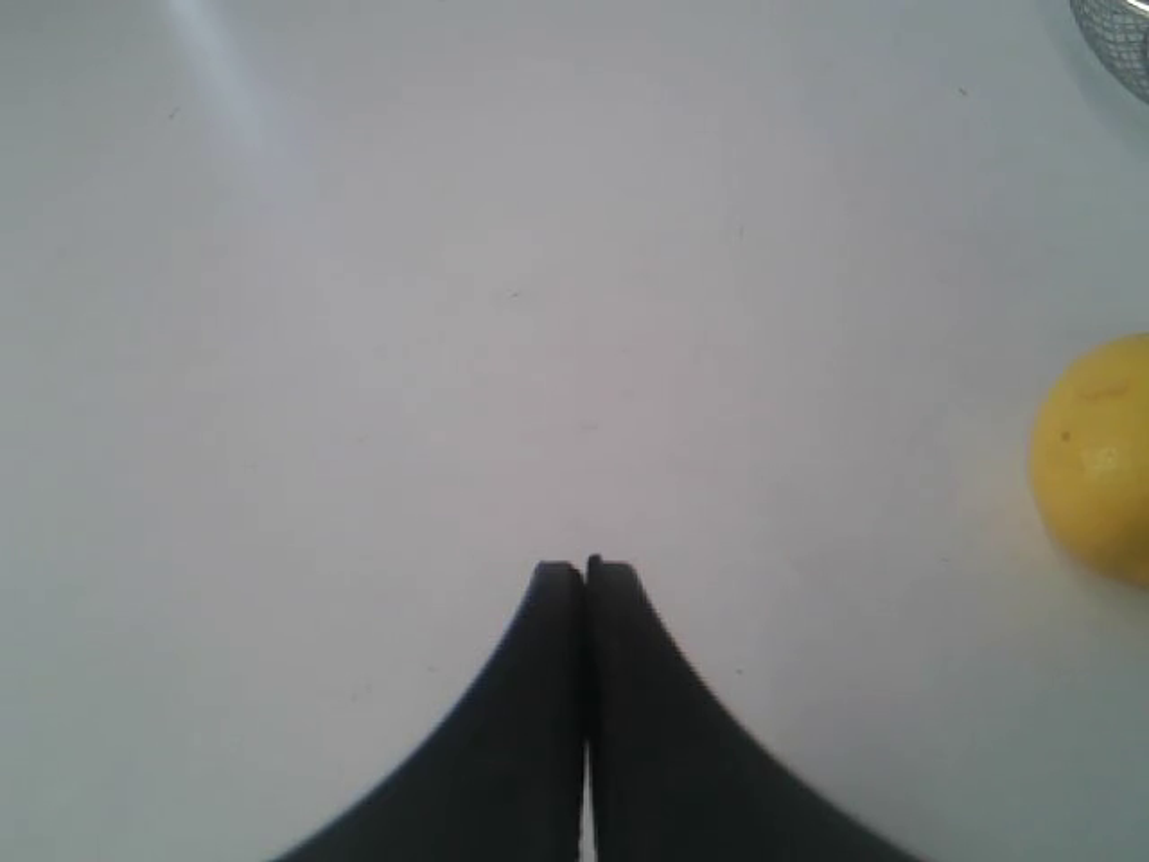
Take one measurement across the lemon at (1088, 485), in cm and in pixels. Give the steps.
Real size ≈ 5.1 cm
Endpoints: (1088, 354), (1088, 566)
Apparent size = 566 - 354 = 212 px
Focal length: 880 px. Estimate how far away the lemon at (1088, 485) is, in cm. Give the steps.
Distance = focal length × real size / apparent size = 880 × 5.1 / 212 = 21.2 cm
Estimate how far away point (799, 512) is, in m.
0.245
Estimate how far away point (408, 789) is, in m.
0.068
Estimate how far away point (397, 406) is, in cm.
29.2
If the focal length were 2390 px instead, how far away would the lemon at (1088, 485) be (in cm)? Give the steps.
Distance = focal length × real size / apparent size = 2390 × 5.1 / 212 = 57.5 cm
